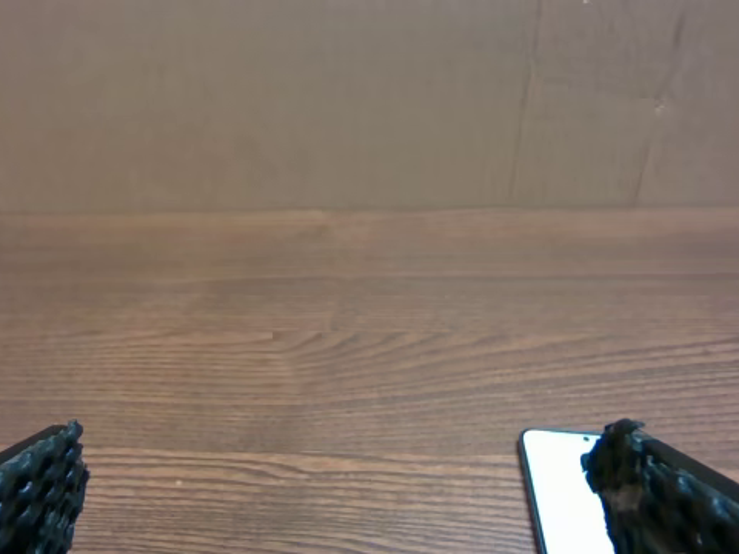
<question>Quick one: gripper-relative move to the phone, all three components?
(A) right: 12.1 cm, then up: 14.9 cm, then forward: 9.7 cm
(B) left: 12.1 cm, then down: 14.9 cm, then forward: 9.7 cm
(C) left: 12.1 cm, then up: 14.9 cm, then forward: 9.7 cm
(D) right: 12.1 cm, then down: 14.9 cm, then forward: 9.7 cm</question>
<answer>D</answer>
